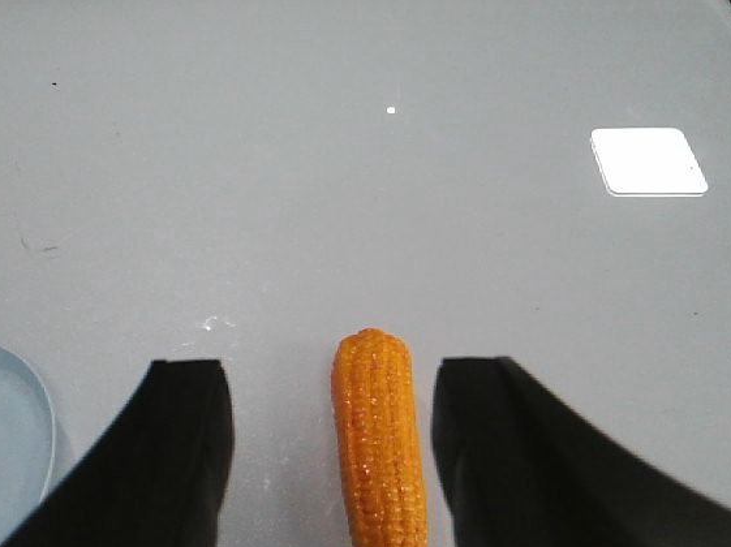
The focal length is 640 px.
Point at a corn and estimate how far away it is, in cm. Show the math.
Pixel: (382, 479)
Opposite edges: (339, 451), (418, 442)
Size in the image = √((418 - 339)² + (451 - 442)²) = 80 px
Actual size ≈ 4.1 cm
Distance = focal length × actual size / size in the image = 640 × 4.1 / 80 = 32.8 cm
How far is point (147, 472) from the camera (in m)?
0.083
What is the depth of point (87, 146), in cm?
56.2
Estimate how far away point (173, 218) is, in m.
0.497
